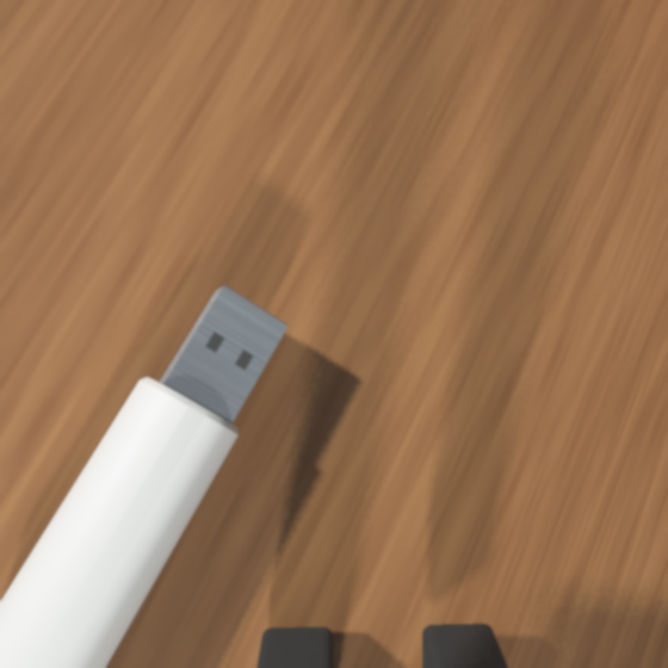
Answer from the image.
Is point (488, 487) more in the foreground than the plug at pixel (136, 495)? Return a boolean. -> False
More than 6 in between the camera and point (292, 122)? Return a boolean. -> False
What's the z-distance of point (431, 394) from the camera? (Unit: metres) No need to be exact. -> 0.08 m.
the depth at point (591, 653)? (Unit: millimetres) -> 90 mm.
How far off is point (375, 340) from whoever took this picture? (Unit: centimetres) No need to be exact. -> 8 cm.
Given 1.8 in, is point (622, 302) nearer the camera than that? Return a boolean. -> False
